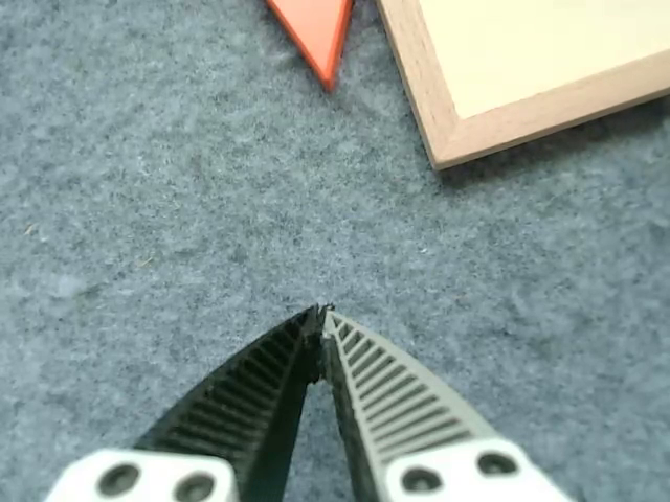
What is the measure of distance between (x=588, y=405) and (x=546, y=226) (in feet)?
0.152

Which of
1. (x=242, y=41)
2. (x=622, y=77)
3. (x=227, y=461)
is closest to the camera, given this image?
(x=227, y=461)

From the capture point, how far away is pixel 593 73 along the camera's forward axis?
0.125 metres

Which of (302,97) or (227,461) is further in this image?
(302,97)

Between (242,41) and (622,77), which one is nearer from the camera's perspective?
(622,77)

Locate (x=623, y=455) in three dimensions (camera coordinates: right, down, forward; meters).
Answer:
(0.072, 0.050, 0.117)

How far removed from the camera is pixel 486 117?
0.124 metres

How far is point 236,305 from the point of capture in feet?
0.447

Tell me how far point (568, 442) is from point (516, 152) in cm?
7.6

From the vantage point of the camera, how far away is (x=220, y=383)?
0.317ft

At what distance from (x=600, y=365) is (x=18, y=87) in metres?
0.190

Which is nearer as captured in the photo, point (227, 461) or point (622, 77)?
point (227, 461)

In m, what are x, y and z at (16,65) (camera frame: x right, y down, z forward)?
(-0.103, -0.061, 0.153)

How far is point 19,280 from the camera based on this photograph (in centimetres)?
14.7

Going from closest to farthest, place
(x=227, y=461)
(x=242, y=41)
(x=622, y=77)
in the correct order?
(x=227, y=461)
(x=622, y=77)
(x=242, y=41)

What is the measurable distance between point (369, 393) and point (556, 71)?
0.098 metres

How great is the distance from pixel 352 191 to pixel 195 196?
0.047 m

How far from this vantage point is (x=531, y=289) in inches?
4.88

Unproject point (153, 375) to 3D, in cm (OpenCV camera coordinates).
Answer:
(-5.2, 3.6, 13.8)

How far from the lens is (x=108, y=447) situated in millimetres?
137

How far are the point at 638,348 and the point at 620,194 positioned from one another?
0.040m

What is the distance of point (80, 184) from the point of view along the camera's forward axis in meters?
0.146

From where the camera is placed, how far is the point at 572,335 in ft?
0.397
